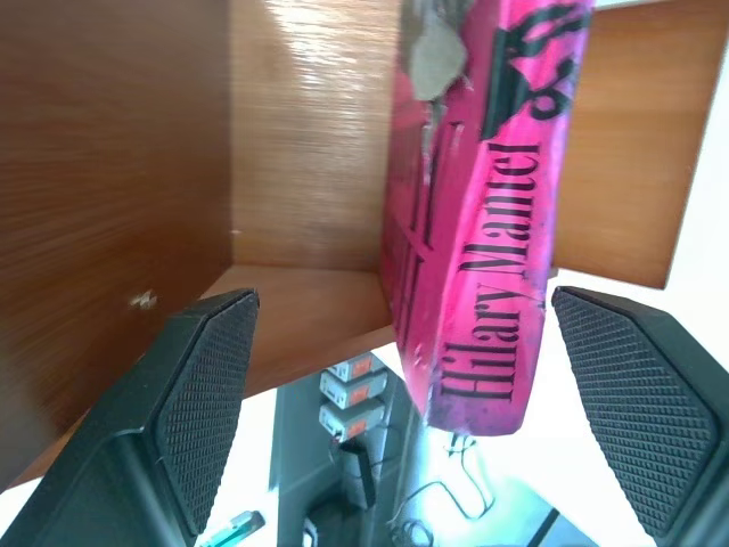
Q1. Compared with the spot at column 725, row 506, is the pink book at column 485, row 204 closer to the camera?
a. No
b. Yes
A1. a

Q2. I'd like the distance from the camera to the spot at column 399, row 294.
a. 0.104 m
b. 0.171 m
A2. b

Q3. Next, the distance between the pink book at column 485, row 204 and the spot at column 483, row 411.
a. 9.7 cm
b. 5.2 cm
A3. b

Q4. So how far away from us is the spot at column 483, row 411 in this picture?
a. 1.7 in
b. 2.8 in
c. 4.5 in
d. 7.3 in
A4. c

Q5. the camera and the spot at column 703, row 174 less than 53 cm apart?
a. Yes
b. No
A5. a

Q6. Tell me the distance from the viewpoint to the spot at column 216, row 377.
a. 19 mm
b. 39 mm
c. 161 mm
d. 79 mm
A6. d

